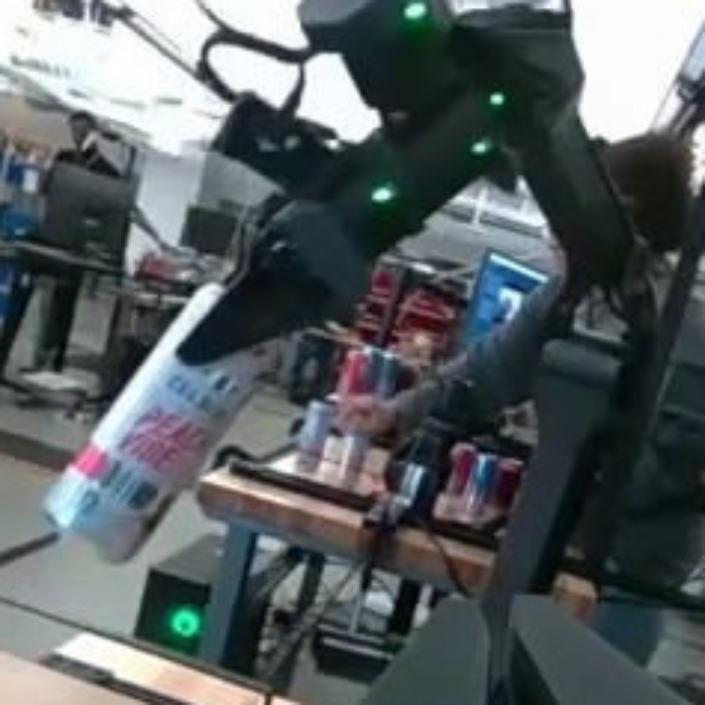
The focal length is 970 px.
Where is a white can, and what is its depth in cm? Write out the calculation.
Pixel: (141, 459)
Opposite edges: (123, 394), (207, 456)
Size in pixels = √((207 − 123)² + (456 − 394)²) = 104 px
Real size ≈ 5.5 cm
Distance = focal length × real size ÷ size in pixels = 970 × 5.5 ÷ 104 = 51.3 cm
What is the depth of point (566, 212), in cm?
62.5
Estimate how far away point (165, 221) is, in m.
5.370
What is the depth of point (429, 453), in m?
2.027
